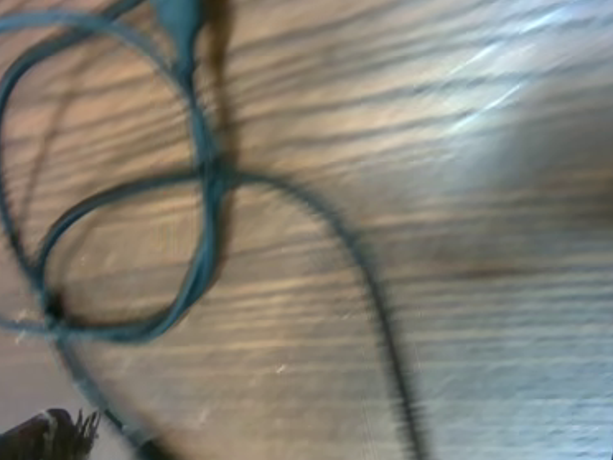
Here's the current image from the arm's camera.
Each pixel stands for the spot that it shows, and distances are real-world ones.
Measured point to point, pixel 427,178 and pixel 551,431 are 83 millimeters apart.
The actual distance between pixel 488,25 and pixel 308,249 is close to 84 millimeters.
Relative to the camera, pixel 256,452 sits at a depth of 203 millimeters.
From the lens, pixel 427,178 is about 152 millimeters away.
